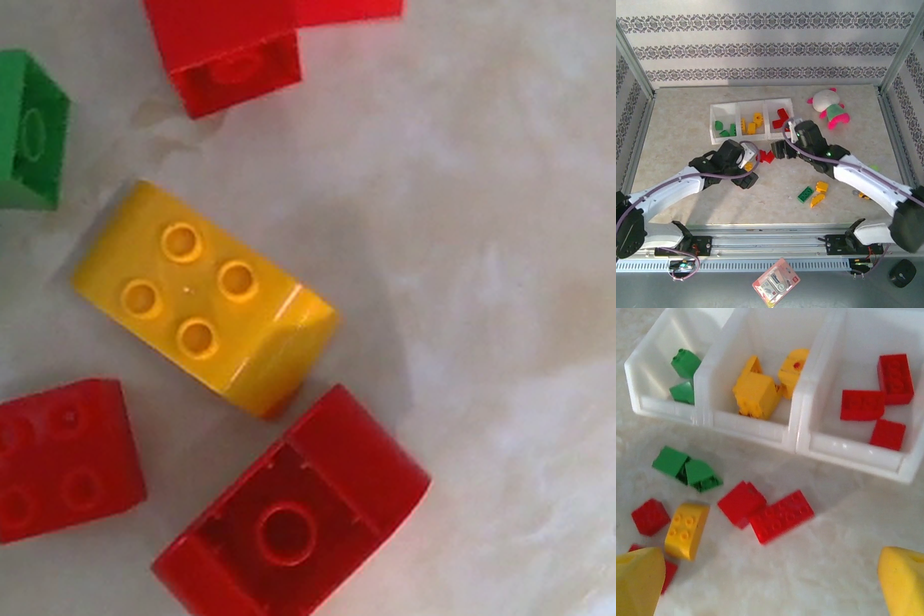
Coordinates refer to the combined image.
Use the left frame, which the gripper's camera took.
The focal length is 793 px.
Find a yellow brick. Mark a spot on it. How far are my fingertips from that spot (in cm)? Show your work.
Where the fingertips would meet: pixel (292, 572), depth ≈ 9.4 cm
Yellow brick: pixel (203, 299), depth ≈ 18.2 cm
Forward = object depth - fingertip depth = 18.2 - 9.4 = 8.8 cm
Right of the fingertips ≈ -2.0 cm
Down from the fingertips ≈ -3.0 cm
Straight-line distance = sqrt(forward^2 + right^2 + down^2) = sqrt(8.8^2 + (-2.0)^2 + (-3.0)^2) = 9.5 cm
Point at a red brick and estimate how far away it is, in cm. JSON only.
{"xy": [289, 529], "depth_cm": 17.5}
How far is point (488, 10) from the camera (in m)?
0.208
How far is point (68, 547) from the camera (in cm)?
19.7
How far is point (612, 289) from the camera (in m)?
0.196
